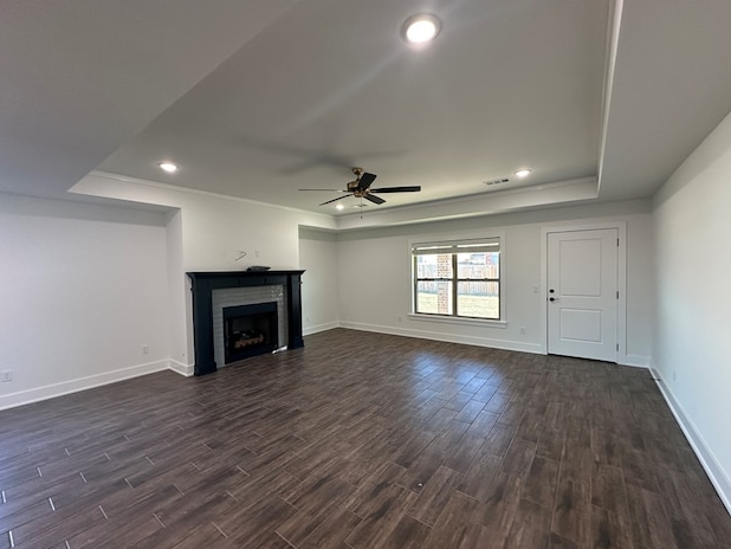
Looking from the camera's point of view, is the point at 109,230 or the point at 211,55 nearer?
the point at 211,55

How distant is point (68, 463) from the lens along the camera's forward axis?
2.51 m

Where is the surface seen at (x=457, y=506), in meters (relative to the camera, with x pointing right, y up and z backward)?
(0.58, -1.46, -1.95)

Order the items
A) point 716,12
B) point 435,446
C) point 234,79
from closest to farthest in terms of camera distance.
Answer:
point 716,12
point 234,79
point 435,446

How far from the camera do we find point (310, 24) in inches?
61.0

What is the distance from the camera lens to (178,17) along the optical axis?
1.16m

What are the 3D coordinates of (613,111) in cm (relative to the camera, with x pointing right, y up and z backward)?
(153, 100, -194)

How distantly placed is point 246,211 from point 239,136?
8.85 feet

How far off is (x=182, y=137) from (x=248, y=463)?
2.84m

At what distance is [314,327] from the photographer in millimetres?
7431

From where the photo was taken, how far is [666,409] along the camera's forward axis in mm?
3188

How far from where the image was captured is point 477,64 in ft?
6.24

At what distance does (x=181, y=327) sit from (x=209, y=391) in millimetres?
1292

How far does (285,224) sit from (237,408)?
3.57 m

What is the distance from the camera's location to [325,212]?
6.68 metres

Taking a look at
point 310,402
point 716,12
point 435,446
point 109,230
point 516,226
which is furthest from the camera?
point 516,226

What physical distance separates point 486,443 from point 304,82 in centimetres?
310

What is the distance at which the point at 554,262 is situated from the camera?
5154 mm

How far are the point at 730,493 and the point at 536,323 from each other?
355 cm

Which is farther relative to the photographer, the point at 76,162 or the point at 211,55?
the point at 76,162

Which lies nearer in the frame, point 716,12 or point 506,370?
point 716,12

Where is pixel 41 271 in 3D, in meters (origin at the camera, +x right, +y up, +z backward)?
(-3.97, 0.03, -3.85)

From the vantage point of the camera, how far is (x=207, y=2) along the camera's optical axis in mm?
1100
